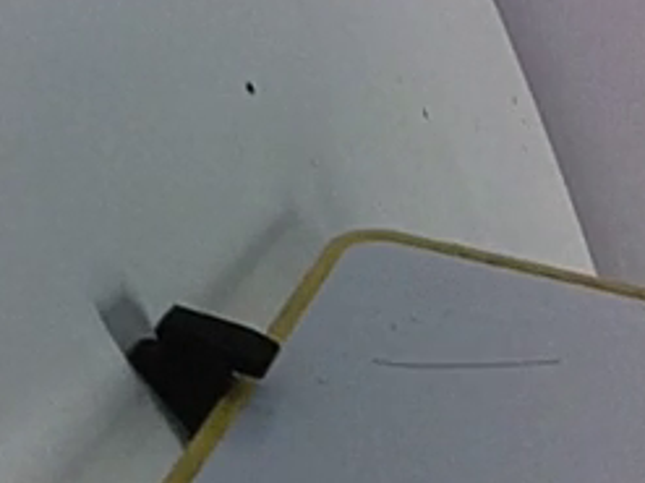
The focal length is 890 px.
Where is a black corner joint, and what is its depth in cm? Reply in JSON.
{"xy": [197, 351], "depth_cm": 24.8}
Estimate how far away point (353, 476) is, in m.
0.230
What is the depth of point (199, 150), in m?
0.294
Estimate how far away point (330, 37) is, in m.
0.392
